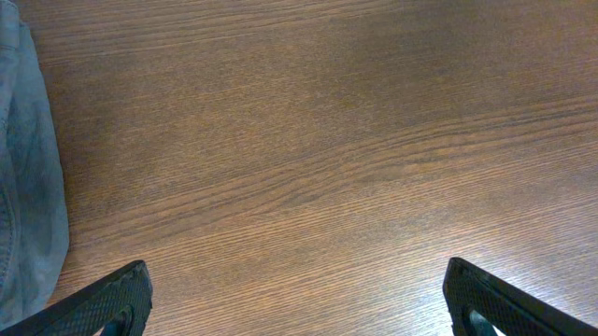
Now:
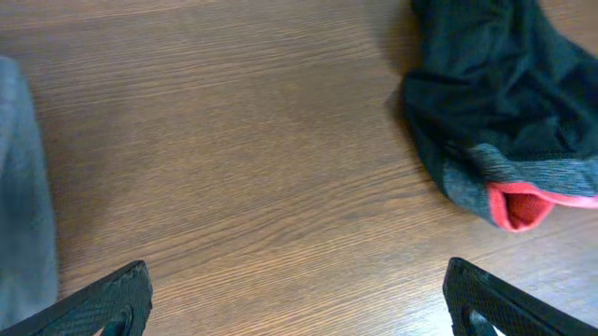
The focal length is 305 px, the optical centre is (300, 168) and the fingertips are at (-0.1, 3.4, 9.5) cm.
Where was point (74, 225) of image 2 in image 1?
[82, 180]
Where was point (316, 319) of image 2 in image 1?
[326, 282]
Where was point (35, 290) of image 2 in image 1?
[47, 241]
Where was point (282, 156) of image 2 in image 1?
[296, 115]
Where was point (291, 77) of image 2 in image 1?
[308, 31]
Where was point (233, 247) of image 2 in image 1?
[244, 207]
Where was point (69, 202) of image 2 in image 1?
[77, 156]
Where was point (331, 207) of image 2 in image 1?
[346, 170]
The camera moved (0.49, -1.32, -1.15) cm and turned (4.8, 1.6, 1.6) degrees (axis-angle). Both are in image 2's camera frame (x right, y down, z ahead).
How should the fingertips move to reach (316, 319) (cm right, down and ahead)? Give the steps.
Match in image 1: (326, 282)
Lens distortion: small
Without the rotation = (326, 282) rotated by (-4.8, -1.6, -1.6) degrees = (322, 311)
Disparity in y = 311 − 319 = -8 px, too small to triangulate
Estimated depth ≈ 25.1 cm
Right of the camera ≈ 1.3 cm
Down from the camera ≈ 12.6 cm
From the fingertips = (right, down, depth) − fingertips = (1.3, 12.6, 25.1) − (-0.1, 3.4, 9.5) = (1.4, 9.2, 15.6) cm
Between the fingers? no
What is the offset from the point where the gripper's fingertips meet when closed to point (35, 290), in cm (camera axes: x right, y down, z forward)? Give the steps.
Match in image 1: (47, 241)
Lens distortion: small
Without the rotation = (47, 241) rotated by (-4.8, -1.6, -1.6) degrees = (28, 278)
Disparity in y = 278 − 290 = -12 px
Pixels from centre = 278 − 168 = 110 px
Depth = (focal length × move down − pixels from centre × move ahead) ÷ disparity = (305 × (-1.32) − 110 × (-1.15)) ÷ (-12) = (-402.6 − (-126.5)) ÷ (-12) = -276.1 ÷ (-12) = 23.0 cm
Right of the camera ≈ -20.2 cm
Down from the camera ≈ 9.4 cm
From the fingertips = (right, down, depth) − fingertips = (-20.2, 9.4, 23.0) − (-0.1, 3.4, 9.5) = (-20.1, 6.0, 13.5) cm
Between the fingers? no
